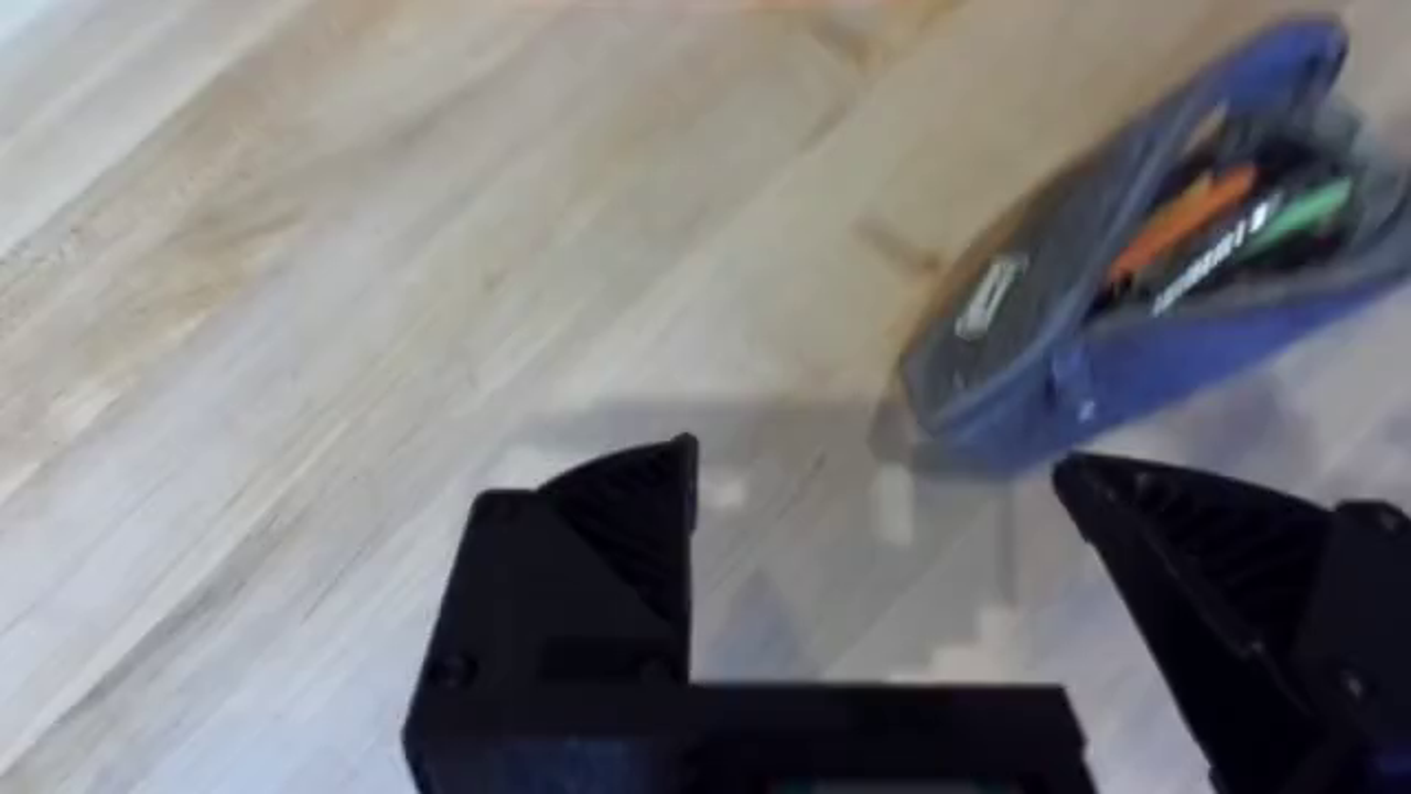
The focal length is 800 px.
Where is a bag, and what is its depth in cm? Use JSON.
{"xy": [1059, 331], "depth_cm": 29.3}
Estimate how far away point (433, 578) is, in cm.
36.2
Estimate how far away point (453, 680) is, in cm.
10.6
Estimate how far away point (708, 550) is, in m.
0.363
